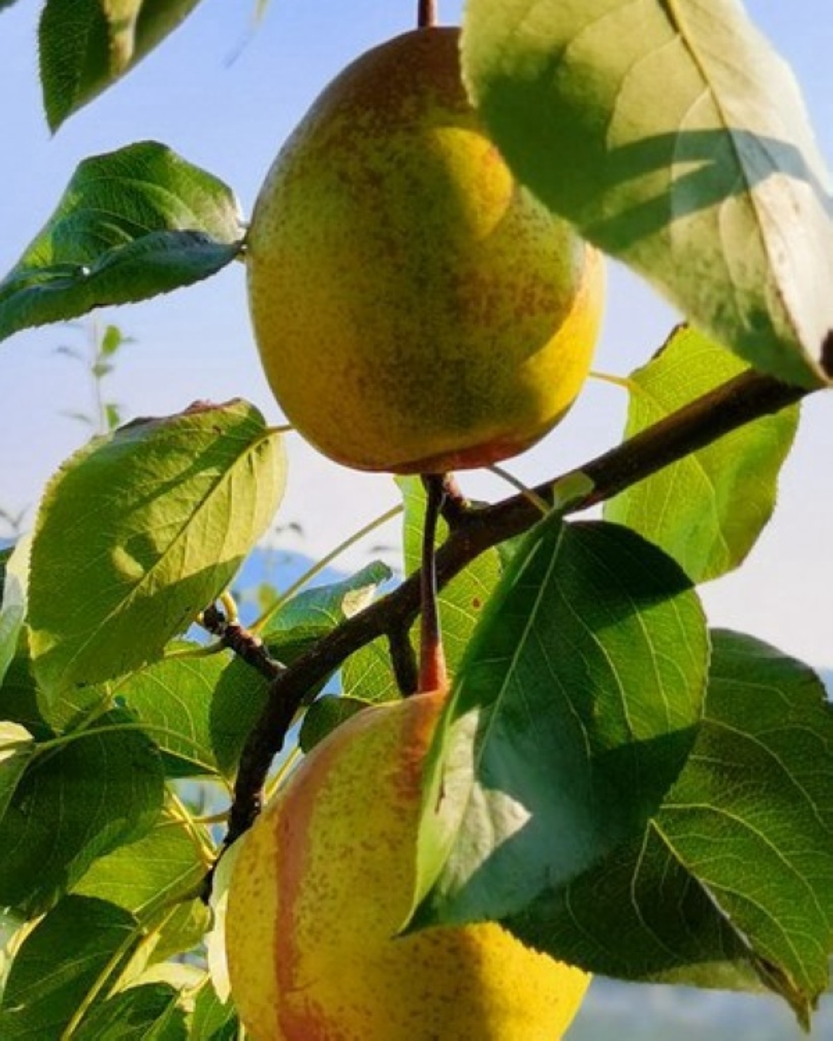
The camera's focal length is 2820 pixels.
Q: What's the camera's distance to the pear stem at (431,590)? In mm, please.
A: 559 mm
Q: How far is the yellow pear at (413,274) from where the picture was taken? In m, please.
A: 0.494 m
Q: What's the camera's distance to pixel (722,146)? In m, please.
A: 0.443 m
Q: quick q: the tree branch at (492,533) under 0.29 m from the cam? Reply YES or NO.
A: NO
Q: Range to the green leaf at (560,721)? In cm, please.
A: 49.7 cm
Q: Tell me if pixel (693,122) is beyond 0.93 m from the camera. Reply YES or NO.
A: NO
